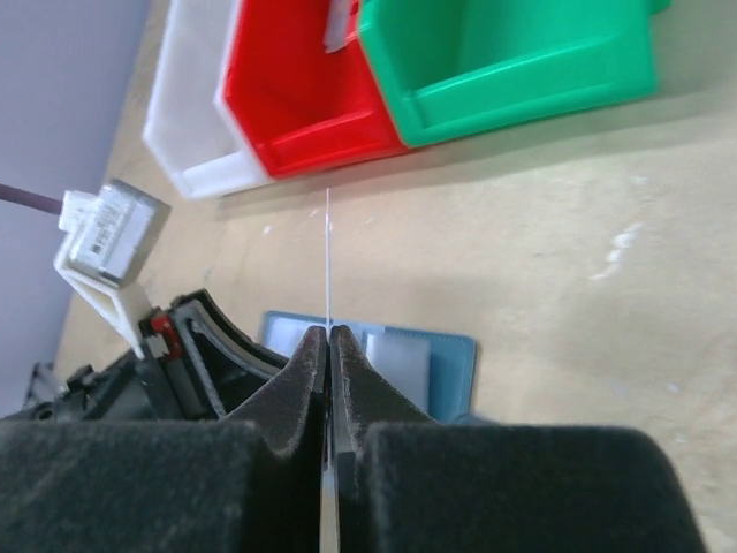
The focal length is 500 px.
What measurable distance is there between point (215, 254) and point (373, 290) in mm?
191

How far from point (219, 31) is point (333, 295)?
286mm

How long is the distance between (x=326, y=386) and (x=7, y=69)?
2.446 feet

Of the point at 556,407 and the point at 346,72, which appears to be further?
the point at 346,72

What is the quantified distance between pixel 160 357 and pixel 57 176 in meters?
0.600

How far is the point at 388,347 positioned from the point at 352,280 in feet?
0.190

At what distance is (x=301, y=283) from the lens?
0.358 metres

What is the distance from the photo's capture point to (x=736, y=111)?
0.211m

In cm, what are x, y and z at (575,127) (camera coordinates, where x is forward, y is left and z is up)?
(25.3, -10.1, 7.3)

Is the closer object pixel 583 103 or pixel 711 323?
pixel 711 323

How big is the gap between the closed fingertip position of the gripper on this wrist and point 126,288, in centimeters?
11.2

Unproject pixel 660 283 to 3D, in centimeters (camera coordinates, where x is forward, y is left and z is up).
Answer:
(21.4, -12.0, -0.3)

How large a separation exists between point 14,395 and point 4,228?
0.232m

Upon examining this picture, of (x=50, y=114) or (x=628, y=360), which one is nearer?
(x=628, y=360)

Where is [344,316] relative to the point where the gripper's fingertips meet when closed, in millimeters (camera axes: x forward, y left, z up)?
(176, 4, -8)

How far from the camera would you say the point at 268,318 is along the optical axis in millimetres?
373

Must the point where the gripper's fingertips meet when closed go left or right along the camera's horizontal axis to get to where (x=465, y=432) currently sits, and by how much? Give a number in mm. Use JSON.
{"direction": "right", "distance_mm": 19}

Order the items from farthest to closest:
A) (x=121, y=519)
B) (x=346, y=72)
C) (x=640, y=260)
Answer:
(x=346, y=72) > (x=640, y=260) > (x=121, y=519)

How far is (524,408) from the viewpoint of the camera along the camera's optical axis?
0.239 metres

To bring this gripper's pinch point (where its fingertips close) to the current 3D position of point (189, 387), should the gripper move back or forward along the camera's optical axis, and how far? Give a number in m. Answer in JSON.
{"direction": "forward", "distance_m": 0.066}

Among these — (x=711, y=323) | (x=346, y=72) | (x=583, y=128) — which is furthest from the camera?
(x=346, y=72)

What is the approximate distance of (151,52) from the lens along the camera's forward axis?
2.163 feet

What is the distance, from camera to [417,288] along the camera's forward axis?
292 millimetres

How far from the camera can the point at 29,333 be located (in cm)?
66.2

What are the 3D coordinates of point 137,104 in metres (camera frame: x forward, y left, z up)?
(0.650, 0.310, 0.231)

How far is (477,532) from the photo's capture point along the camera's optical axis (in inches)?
1.18

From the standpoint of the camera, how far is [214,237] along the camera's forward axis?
44.8 centimetres
